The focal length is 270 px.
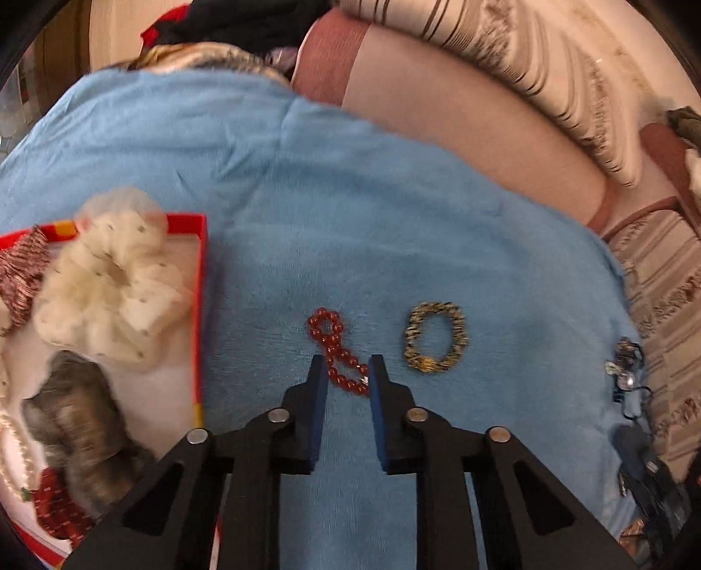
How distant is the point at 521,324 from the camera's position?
23.8 centimetres

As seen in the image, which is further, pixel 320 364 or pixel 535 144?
pixel 535 144

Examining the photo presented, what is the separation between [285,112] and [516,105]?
1.299 ft

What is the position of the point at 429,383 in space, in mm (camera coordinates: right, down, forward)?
(59, 66, 184)

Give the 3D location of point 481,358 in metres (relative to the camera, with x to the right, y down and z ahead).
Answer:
(0.114, 0.055, 0.207)

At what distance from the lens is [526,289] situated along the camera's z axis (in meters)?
0.269

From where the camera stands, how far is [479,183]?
363mm

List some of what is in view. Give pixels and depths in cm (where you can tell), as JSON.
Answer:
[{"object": "leopard-print hair tie", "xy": [435, 336]}, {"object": "red-rimmed box", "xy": [200, 307], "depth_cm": 14.1}, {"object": "white scrunchie", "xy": [109, 285]}, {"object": "blue blanket", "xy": [350, 197], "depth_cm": 24.6}, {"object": "pearl string", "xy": [17, 456]}, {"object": "grey scrunchie", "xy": [79, 412]}]

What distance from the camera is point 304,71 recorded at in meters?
0.344

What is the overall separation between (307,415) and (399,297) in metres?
0.142

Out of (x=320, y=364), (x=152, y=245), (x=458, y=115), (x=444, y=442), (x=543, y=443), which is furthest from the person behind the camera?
(x=458, y=115)

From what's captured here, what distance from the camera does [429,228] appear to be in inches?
10.15

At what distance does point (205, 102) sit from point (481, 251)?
0.407m

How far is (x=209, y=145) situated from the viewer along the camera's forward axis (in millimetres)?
224

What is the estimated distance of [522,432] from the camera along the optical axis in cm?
18.5

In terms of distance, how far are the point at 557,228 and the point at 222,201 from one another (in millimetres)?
556

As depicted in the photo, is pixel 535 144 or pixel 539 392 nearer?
pixel 539 392

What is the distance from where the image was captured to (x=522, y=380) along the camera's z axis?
0.689 feet
